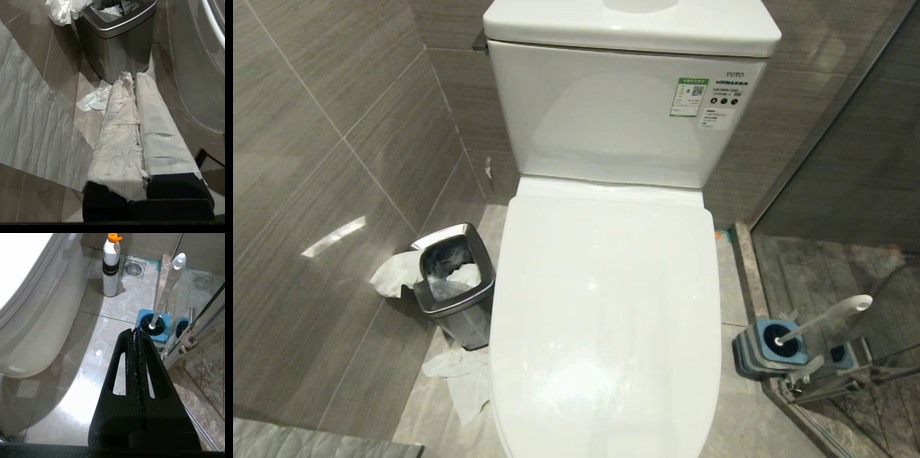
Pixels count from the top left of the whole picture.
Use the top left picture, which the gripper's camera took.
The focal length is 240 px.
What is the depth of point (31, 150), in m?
0.263
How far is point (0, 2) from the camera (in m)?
0.361
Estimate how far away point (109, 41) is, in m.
0.579
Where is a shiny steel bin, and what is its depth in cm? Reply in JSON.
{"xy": [113, 33], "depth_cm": 55.4}
